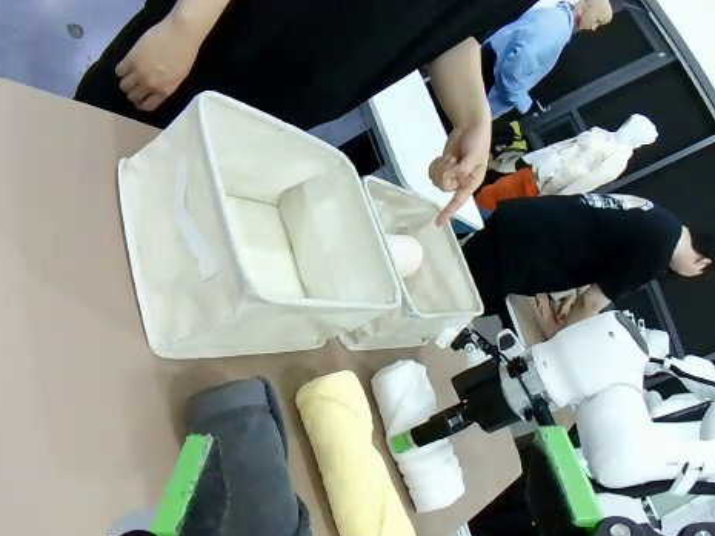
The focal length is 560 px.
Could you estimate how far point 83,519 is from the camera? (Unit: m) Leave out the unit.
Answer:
0.351
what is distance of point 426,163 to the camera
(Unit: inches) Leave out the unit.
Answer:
60.1
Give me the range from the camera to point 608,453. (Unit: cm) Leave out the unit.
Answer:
57.6
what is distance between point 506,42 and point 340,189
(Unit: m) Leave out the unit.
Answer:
2.034
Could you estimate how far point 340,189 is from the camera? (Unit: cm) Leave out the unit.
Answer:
71.0
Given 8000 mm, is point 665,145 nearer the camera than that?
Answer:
yes
